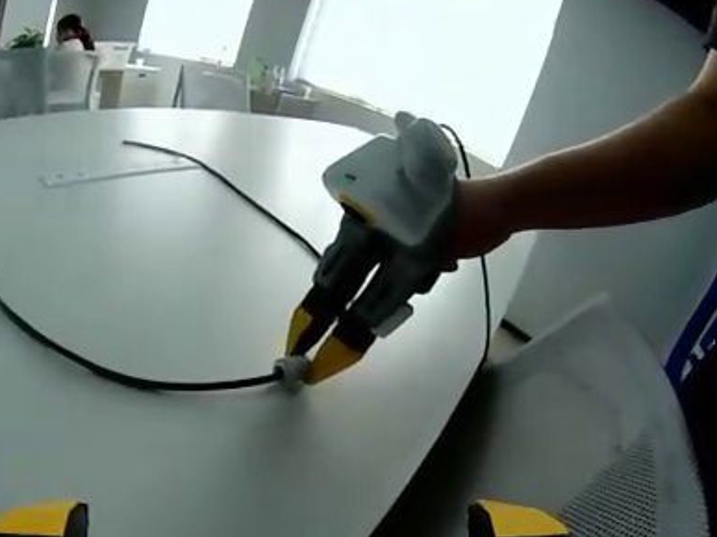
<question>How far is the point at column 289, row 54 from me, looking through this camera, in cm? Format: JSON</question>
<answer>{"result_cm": 298.0}</answer>
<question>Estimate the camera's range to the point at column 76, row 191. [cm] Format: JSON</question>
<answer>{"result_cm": 43.7}</answer>
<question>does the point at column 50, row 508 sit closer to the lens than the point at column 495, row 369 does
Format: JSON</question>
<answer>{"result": true}</answer>
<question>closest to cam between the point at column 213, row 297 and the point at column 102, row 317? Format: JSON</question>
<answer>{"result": "point at column 102, row 317"}</answer>
